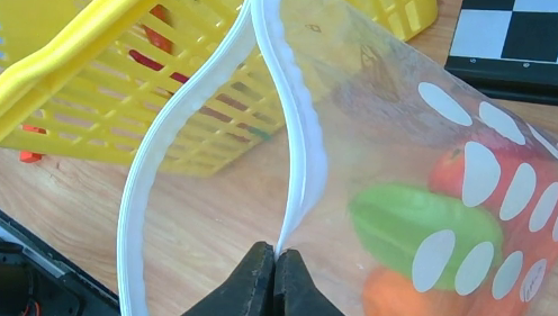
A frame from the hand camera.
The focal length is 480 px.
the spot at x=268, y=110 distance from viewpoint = 0.401 meters.
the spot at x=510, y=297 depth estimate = 0.255 meters.
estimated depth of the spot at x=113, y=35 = 0.237 meters.
